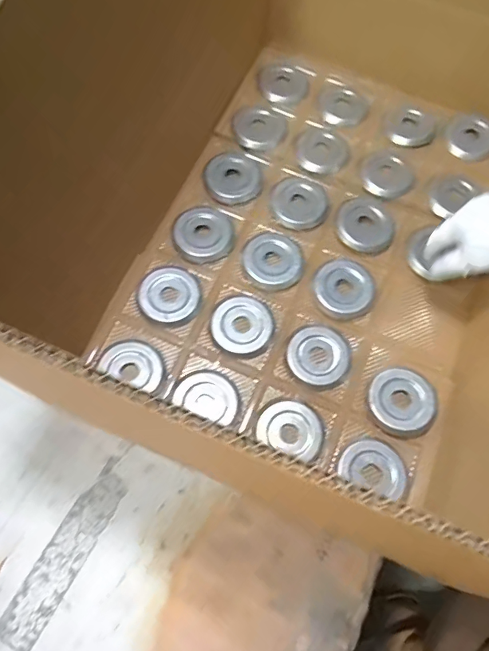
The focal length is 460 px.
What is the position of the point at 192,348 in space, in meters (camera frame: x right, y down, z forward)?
(-0.065, 0.028, 0.574)

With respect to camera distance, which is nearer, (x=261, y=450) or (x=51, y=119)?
(x=261, y=450)

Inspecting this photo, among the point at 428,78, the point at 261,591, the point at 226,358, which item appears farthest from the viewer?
the point at 428,78

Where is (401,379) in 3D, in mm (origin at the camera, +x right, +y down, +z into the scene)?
(191, 66, 558)

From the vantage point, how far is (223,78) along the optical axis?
85.1cm

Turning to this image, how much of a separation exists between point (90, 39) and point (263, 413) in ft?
2.280

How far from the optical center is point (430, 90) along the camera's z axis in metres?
0.801

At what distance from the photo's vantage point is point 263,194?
0.684m

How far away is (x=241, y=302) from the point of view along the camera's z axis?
59.5 cm

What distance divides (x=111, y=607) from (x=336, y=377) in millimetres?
353

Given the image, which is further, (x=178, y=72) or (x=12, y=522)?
(x=178, y=72)

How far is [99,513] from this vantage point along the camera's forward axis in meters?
0.515

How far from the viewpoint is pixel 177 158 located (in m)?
0.918

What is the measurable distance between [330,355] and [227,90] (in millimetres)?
584

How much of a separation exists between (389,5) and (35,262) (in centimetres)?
74.3

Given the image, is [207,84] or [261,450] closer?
[261,450]

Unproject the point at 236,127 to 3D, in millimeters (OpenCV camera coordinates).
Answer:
(-13, -312, 722)

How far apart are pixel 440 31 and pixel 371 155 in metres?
0.214

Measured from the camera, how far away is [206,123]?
0.901 m

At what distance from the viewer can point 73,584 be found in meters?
0.490

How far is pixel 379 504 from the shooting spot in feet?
0.569

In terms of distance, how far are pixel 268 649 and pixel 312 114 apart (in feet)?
2.394

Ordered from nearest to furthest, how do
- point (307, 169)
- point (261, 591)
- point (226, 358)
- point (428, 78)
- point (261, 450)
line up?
1. point (261, 450)
2. point (261, 591)
3. point (226, 358)
4. point (307, 169)
5. point (428, 78)
